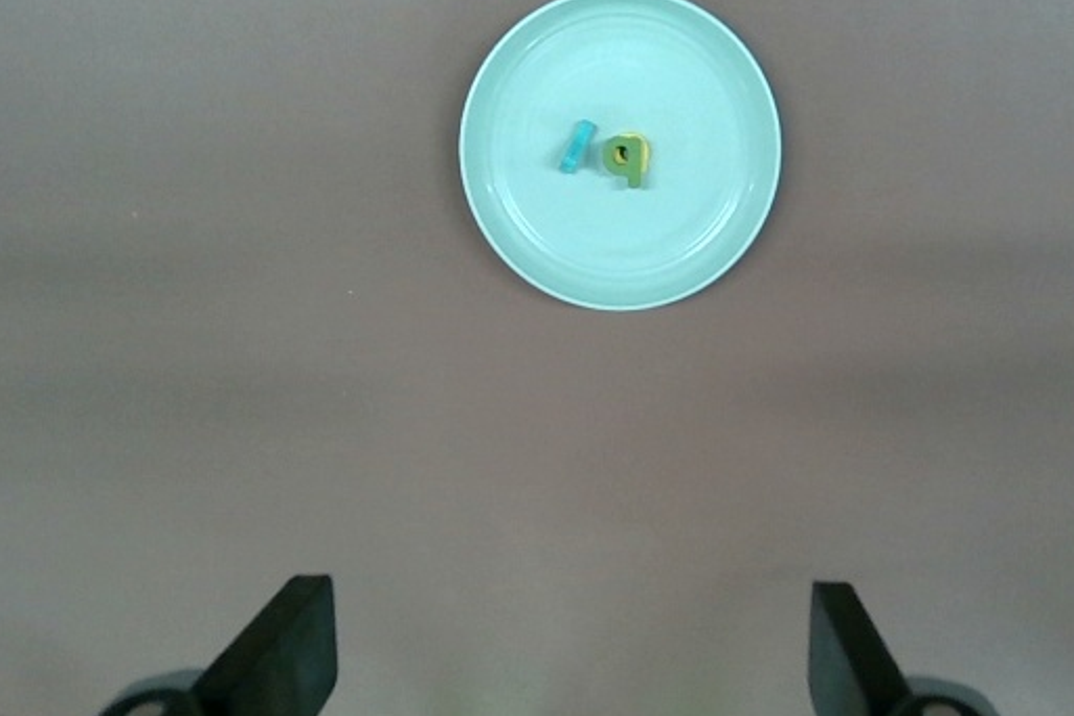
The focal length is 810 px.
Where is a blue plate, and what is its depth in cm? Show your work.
Location: (620, 59)
Edges: (461, 148), (779, 148)
Size in pixels = 779 - 461 = 318 px
Actual size ~ 19.7 cm
Depth = focal length * actual size / size in pixels = 810 * 19.7 / 318 = 50.2 cm
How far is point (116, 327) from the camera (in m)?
0.555
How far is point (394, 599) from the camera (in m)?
0.621
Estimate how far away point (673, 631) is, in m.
0.632
